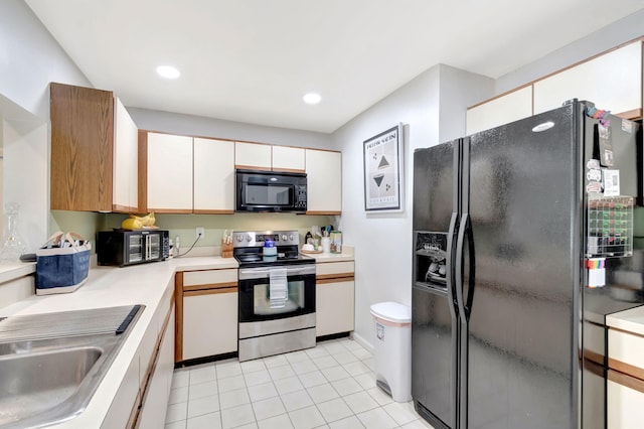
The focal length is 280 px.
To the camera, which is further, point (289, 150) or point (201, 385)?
point (289, 150)

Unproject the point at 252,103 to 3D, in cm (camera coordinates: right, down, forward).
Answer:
(-67, -106, 268)

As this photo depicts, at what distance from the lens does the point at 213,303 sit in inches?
98.3

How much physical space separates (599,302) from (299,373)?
2.06 m

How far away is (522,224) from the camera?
4.17 feet

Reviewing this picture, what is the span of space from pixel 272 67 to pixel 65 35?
1.23 m

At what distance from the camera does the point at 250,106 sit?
275 cm

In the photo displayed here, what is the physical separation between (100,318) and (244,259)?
168 centimetres

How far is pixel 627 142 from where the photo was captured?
4.22 feet

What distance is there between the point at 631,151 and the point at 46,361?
8.17ft

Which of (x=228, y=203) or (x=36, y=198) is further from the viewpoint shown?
(x=228, y=203)

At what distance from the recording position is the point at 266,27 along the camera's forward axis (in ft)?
5.38

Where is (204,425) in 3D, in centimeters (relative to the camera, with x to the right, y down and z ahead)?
(-75, 134, 179)

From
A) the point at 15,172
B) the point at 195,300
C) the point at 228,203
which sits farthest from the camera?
the point at 228,203

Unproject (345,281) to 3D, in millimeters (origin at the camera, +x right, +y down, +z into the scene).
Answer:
(253, 717, 3016)

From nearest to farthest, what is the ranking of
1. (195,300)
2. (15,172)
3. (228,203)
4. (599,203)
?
(599,203) < (15,172) < (195,300) < (228,203)

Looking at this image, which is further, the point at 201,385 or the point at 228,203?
the point at 228,203

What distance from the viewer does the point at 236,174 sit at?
111 inches

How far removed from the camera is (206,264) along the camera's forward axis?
2516 millimetres

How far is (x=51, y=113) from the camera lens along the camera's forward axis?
1683 mm

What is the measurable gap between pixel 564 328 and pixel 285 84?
2.31m

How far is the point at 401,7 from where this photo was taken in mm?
1479

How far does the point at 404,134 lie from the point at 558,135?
4.06ft
